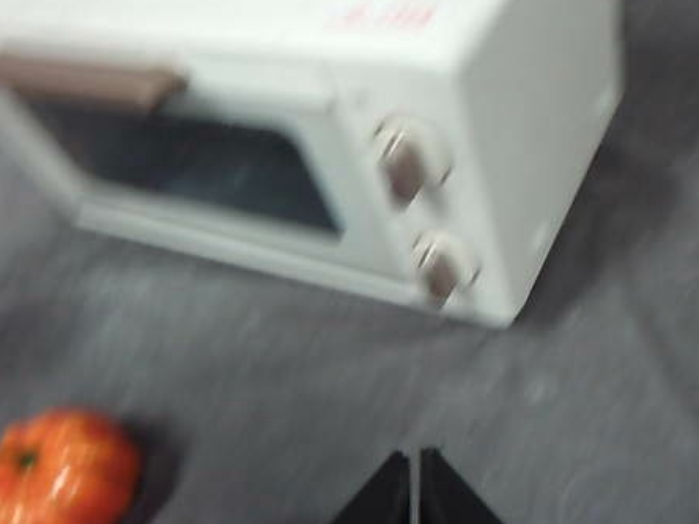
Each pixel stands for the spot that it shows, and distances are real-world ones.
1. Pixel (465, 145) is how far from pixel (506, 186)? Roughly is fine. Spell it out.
five centimetres
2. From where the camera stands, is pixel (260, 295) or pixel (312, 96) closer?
pixel (312, 96)
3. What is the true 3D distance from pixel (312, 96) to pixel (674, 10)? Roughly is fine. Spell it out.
forty-one centimetres
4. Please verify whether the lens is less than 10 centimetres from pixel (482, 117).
no
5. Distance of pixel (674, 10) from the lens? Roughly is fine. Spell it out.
fifty-eight centimetres
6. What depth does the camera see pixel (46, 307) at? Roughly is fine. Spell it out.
fifty-six centimetres
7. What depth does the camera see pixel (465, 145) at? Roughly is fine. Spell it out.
thirty centimetres
